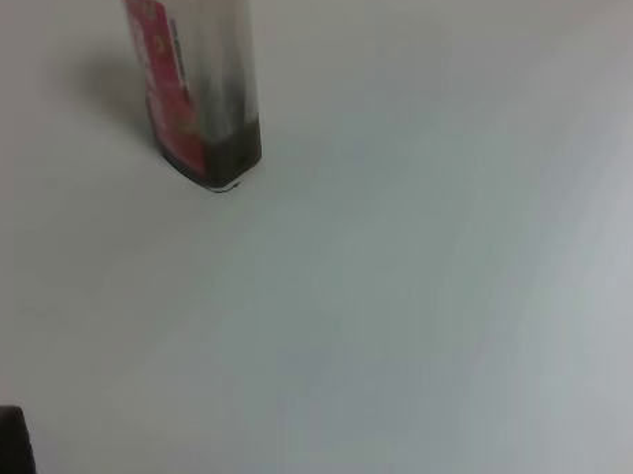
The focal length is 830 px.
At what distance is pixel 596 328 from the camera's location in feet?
1.383

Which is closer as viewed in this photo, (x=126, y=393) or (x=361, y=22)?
(x=126, y=393)

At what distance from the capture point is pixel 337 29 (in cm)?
56.1

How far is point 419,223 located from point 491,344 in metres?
0.083

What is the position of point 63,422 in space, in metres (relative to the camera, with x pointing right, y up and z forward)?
(-0.110, -0.081, 0.372)

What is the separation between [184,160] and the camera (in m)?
0.444

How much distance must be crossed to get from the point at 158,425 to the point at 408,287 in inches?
5.65

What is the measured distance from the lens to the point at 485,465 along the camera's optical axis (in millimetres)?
371

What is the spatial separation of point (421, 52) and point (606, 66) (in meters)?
0.125

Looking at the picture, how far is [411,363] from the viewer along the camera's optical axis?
0.402 m

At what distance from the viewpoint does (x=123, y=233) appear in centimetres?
44.1

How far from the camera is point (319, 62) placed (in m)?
0.539

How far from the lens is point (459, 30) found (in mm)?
570

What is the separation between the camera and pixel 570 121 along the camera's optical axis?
52.0cm

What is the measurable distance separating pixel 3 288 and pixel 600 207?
322 millimetres

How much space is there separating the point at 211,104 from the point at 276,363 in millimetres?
127

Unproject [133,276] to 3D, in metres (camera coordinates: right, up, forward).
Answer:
(-0.091, -0.020, 0.424)

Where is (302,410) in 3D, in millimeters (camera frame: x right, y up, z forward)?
(-7, -80, 382)

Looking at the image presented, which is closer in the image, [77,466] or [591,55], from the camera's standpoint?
[77,466]

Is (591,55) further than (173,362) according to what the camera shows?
Yes

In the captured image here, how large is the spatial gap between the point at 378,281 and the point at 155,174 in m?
0.138
